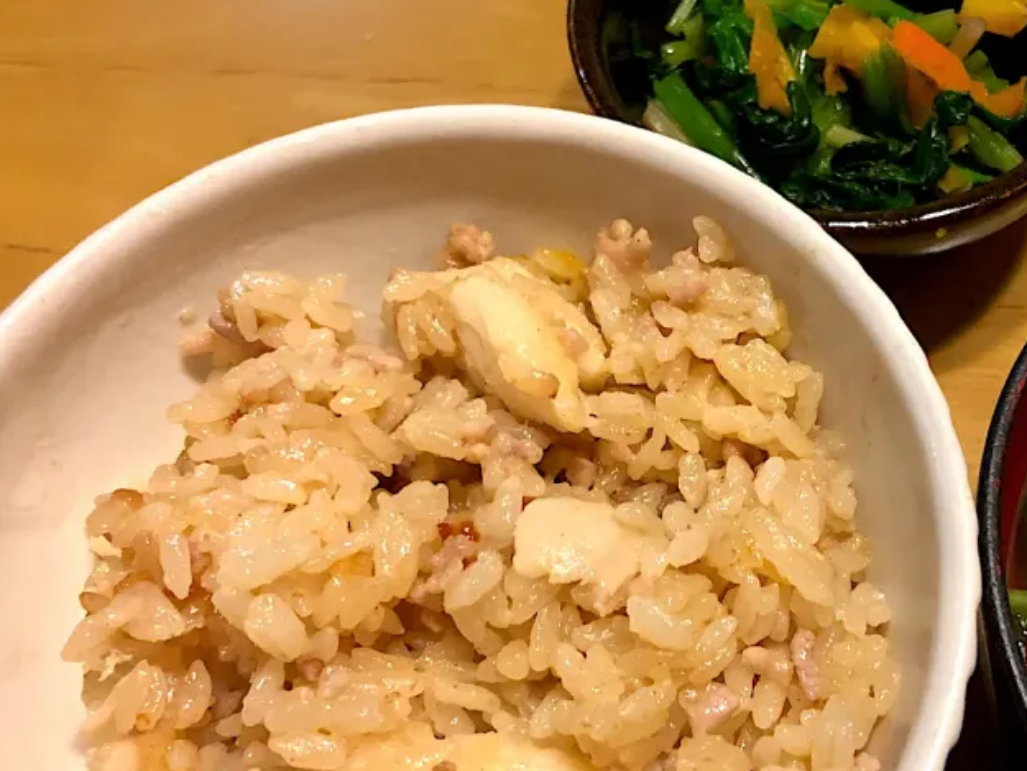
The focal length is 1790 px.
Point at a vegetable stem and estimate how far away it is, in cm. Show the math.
Pixel: (694, 119)
Edges: (658, 79), (741, 165)
Apparent span = √((741 - 658)² + (165 - 79)²) = 120 px
True span ≈ 1.8 cm
Distance from the camera = focal length · true span / apparent span = 1790 · 1.8 / 120 = 26.9 cm
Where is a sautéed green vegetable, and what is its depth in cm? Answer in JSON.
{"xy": [863, 48], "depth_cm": 28.0}
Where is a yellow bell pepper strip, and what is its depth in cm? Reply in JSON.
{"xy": [768, 58], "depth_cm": 28.3}
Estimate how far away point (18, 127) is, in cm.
29.0
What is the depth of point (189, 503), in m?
0.21
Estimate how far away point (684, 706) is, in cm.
20.5
